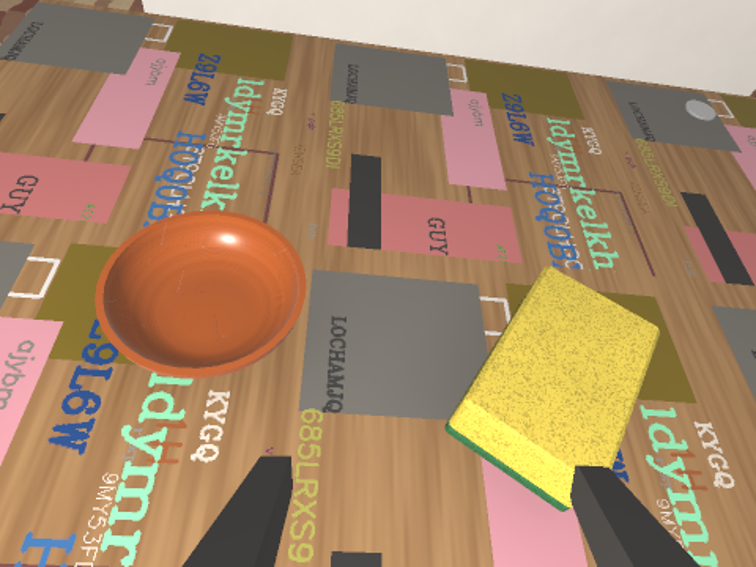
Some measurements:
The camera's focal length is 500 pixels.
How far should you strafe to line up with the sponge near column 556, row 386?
0.06 metres to the right.
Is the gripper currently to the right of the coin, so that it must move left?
No.
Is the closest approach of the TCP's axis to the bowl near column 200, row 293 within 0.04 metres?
No.
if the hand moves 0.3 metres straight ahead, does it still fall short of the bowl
No.
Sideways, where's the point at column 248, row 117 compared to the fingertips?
0.10 metres to the left.
